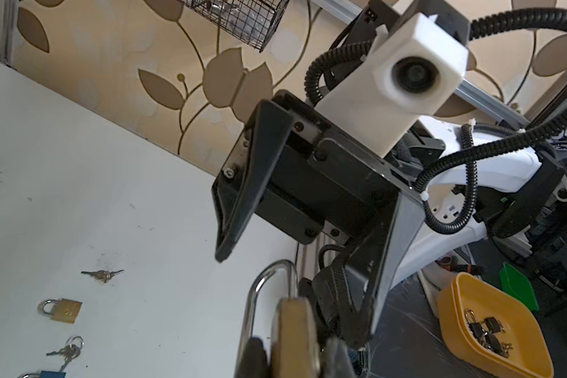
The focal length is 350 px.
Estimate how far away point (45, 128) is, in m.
0.64
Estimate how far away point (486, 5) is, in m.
0.62
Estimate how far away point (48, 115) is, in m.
0.66
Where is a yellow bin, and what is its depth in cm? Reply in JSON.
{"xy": [461, 289], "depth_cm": 80.9}
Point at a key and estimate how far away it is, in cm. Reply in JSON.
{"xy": [99, 274], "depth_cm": 49.9}
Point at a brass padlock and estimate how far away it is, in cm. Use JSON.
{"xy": [64, 311], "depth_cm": 44.0}
